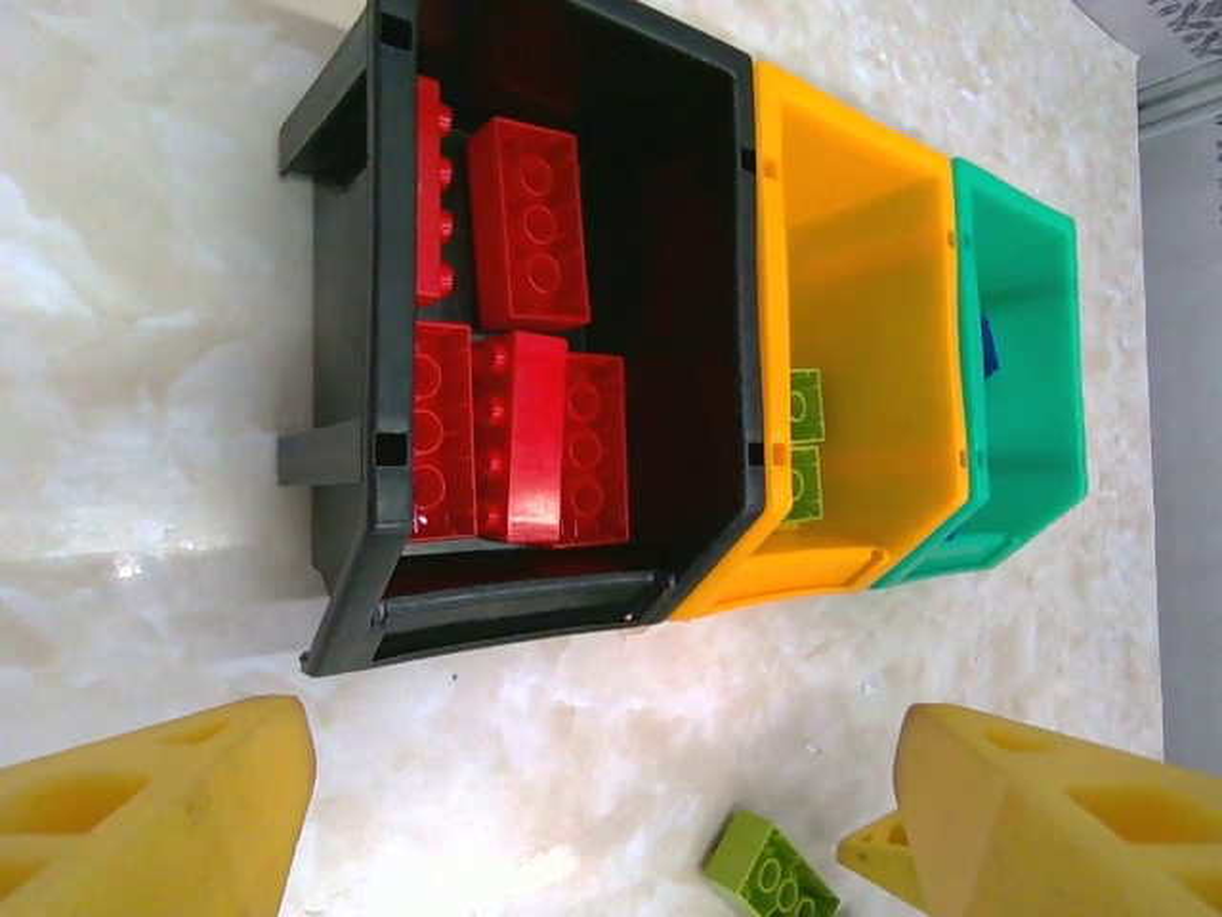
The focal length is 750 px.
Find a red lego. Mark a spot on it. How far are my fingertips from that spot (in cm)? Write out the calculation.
Where the fingertips would meet: pixel (604, 738), depth ≈ 9.4 cm
Red lego: pixel (524, 163), depth ≈ 24.3 cm
Ahead = object depth − fingertip depth = 24.3 − 9.4 = 14.9 cm
Right of the fingertips ≈ -2.5 cm
Down from the fingertips ≈ -13.2 cm
Total distance = √(ahead² + right² + down²) = √(14.9² + (-2.5)² + (-13.2)²) = 20.1 cm
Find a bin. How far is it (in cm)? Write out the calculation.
Pixel: (1016, 243)
Edge pixels: (977, 569), (1042, 203)
Apparent size = √((1042 − 977)² + (569 − 203)²) = 372 px
Real size ≈ 18.3 cm
Depth = focal length × real size / apparent size = 750 × 18.3 / 372 = 36.9 cm
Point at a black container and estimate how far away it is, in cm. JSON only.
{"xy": [655, 100], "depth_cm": 23.6}
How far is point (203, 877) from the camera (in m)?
0.070
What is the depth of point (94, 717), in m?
0.187
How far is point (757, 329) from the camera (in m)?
0.227
